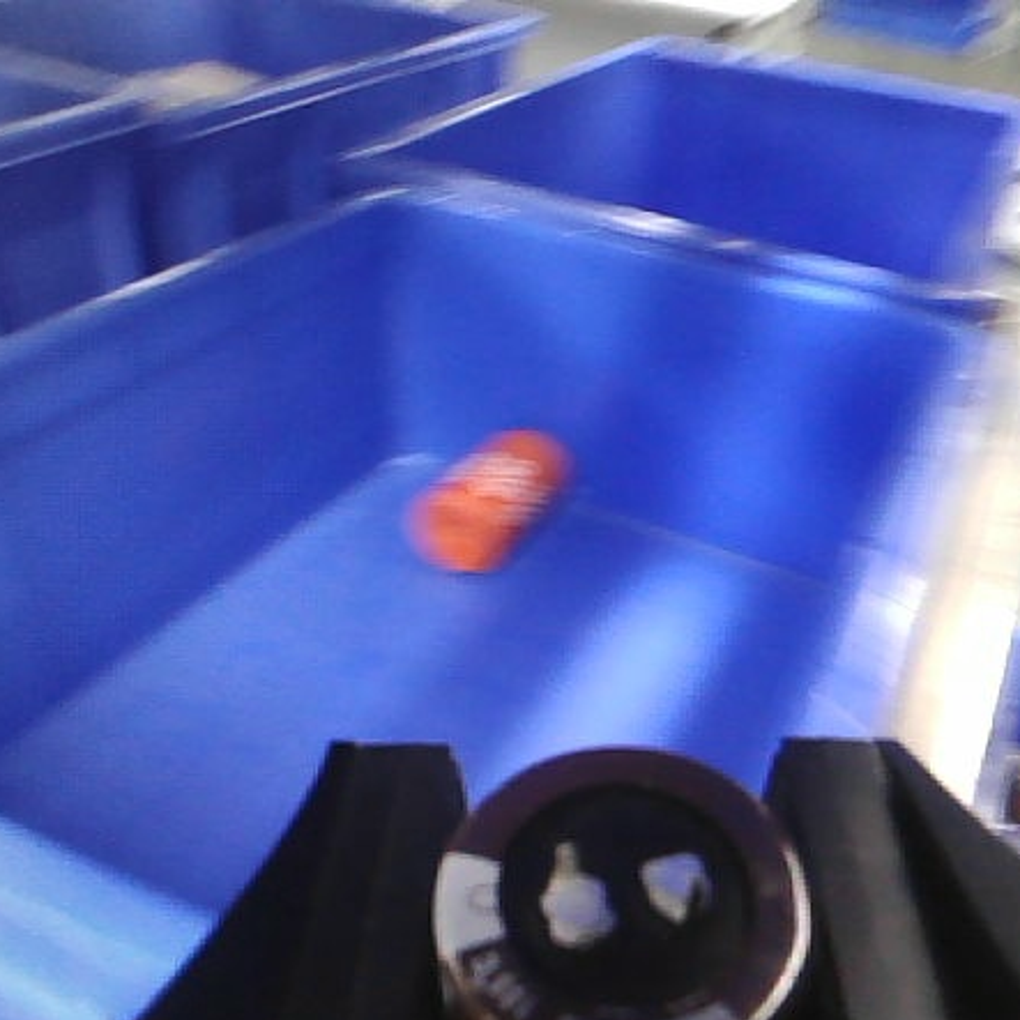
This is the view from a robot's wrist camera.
Can the hand, opened 9 cm, get around the stubby orange-red cylinder? Return a boolean. -> True
Need the farther of the small dark cylindrical capacitor and the open blue plastic bin from the camera. Answer in a sentence. -> I think the open blue plastic bin.
I'm wondering how far the small dark cylindrical capacitor is from the stubby orange-red cylinder. Answer in a sentence. -> They're about 47.7 cm apart.
